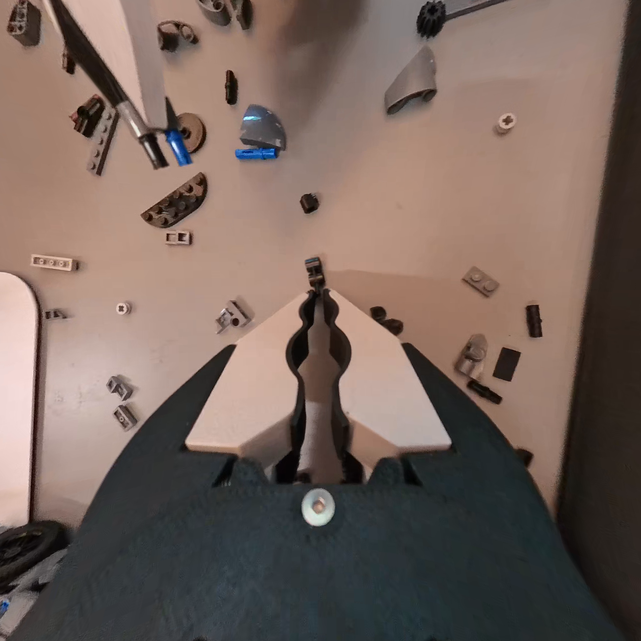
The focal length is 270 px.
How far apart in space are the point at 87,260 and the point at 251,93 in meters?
0.15

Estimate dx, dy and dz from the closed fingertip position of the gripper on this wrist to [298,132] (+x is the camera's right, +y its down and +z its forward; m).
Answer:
(-0.013, -0.092, 0.002)

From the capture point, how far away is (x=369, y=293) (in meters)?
0.15

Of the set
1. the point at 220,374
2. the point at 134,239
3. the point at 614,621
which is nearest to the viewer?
the point at 220,374

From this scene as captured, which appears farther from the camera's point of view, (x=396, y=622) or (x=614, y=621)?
(x=614, y=621)

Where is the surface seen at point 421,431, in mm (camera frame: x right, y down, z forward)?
(25, 27, 66)

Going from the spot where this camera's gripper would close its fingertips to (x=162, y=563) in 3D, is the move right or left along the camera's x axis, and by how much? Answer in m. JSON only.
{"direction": "left", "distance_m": 0.025}

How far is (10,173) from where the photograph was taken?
0.19 m

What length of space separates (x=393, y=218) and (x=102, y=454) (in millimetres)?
240

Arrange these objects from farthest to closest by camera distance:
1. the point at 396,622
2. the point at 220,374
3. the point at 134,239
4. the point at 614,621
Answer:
the point at 134,239, the point at 614,621, the point at 220,374, the point at 396,622

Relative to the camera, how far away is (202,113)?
0.16m

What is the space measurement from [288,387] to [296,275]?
9.1 centimetres

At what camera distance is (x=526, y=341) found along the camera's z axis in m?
0.14

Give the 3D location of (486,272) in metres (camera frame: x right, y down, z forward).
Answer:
(0.086, -0.025, 0.139)

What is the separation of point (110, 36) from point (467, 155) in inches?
5.81

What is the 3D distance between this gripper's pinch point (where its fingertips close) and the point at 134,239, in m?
0.13

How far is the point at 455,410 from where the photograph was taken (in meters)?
0.07

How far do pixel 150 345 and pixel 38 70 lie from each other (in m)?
0.20

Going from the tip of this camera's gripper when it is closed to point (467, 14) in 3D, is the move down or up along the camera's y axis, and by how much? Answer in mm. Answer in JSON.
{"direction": "up", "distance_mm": 140}

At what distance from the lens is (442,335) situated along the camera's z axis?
144mm

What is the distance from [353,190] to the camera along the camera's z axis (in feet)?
0.49

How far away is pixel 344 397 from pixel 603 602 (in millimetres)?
163

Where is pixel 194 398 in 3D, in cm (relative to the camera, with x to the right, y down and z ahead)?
(-3.5, 2.2, 7.5)

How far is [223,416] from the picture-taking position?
0.229ft

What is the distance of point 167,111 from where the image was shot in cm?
8.2

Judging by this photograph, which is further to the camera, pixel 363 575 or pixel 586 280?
pixel 586 280
